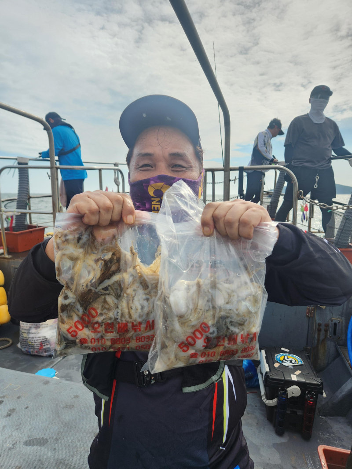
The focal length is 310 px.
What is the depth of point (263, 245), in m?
0.544
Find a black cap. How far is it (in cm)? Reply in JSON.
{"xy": [157, 116], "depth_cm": 78.7}
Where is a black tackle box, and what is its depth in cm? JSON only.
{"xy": [287, 377], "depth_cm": 120.7}
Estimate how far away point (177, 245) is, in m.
0.554
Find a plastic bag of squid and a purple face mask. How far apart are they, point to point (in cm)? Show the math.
Plastic bag of squid: pixel (206, 289), depth ≈ 52.8 cm
Purple face mask: pixel (157, 189), depth ≈ 73.7 cm
Gap across the image ≈ 22.6 cm
Depth gap = 73.7 - 52.8 = 20.9 cm
Distance = √(gap across the image² + depth gap²) = √(22.6² + 20.9²) = 30.8 cm
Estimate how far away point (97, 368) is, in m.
0.621
